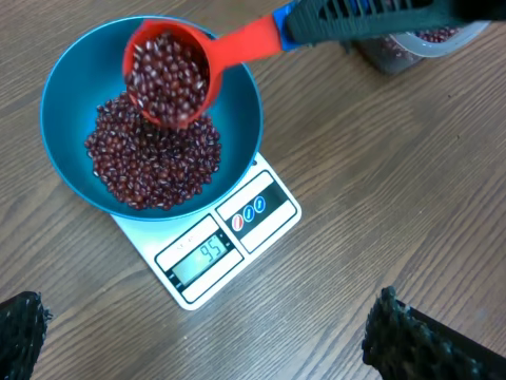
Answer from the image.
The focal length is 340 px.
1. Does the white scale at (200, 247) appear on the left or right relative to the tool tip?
left
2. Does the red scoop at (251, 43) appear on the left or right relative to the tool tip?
right
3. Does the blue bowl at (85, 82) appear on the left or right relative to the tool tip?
left
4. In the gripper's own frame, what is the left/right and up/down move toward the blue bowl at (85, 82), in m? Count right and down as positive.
-0.108, -0.027
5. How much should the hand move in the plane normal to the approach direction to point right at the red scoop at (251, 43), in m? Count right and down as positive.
0.022, -0.062
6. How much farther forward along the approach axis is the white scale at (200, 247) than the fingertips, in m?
0.195
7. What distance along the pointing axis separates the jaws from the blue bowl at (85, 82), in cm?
23.1
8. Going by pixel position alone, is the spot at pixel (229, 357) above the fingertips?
no
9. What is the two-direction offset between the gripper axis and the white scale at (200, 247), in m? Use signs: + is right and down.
-0.011, 0.117
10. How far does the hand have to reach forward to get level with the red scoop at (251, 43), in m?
0.134
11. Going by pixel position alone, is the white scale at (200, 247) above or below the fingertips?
above
